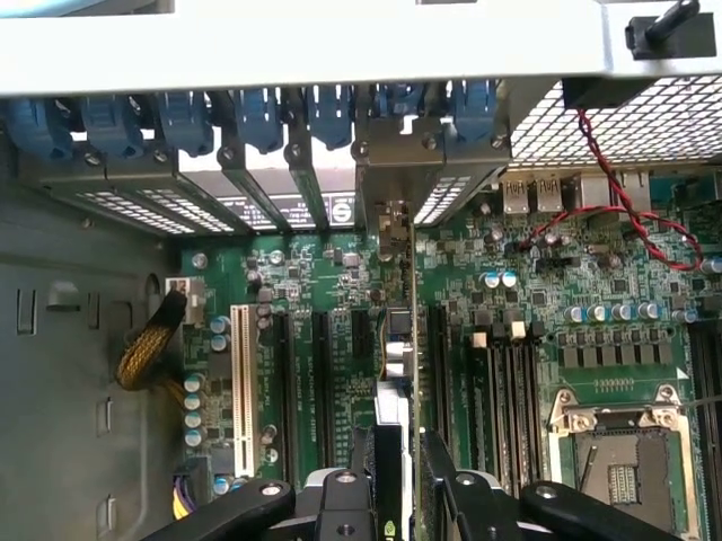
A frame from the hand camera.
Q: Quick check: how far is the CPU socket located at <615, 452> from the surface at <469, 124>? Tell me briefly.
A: Roughly 0.204 m in a straight line.
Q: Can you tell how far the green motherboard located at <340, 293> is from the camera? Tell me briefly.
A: I'd say 0.239 m.
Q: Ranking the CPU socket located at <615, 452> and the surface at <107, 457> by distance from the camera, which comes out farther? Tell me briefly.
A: The CPU socket located at <615, 452> is the more distant one.
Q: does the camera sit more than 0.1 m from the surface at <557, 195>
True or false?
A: true
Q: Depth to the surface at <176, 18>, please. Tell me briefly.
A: I'd estimate 0.092 m.
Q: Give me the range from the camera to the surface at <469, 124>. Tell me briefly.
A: That's 0.123 m.
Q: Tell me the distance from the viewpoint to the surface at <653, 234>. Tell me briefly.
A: 0.245 m from the camera.
